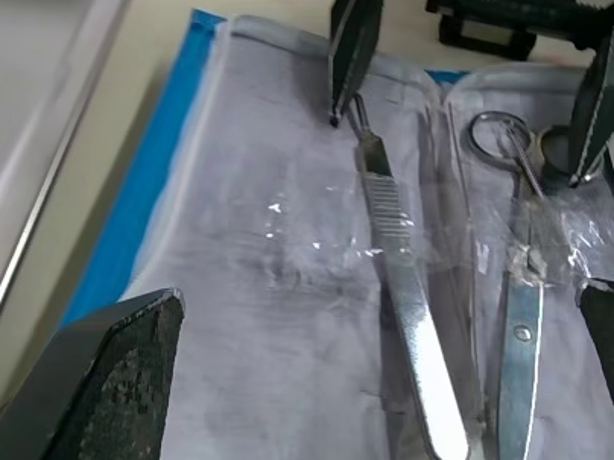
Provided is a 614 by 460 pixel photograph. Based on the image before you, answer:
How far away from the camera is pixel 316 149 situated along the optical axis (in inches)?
6.64

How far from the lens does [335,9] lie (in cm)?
18.6

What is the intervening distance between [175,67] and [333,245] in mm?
80

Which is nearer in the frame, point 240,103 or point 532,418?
point 532,418

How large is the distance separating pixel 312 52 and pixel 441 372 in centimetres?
11.3

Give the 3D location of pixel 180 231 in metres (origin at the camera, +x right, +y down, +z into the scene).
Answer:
(-0.030, 0.000, 0.143)

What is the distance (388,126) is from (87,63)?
93 mm

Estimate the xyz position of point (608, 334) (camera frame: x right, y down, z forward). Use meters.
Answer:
(0.046, 0.016, 0.088)

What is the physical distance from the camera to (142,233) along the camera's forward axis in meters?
0.15

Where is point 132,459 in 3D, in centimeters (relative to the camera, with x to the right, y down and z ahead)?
(-2.2, 3.0, 7.7)

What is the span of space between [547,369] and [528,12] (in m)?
0.12

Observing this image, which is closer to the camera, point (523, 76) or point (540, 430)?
point (540, 430)

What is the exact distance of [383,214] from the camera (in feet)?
0.50

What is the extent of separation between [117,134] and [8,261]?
6.0 centimetres

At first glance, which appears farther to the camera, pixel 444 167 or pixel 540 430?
pixel 444 167

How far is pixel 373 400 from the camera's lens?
0.400ft

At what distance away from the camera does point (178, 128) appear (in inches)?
6.66

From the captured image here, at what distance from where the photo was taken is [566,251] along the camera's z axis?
147 millimetres

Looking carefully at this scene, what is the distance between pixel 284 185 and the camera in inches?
6.21

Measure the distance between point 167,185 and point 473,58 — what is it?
124 millimetres

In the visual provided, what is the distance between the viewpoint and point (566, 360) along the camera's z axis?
128 millimetres
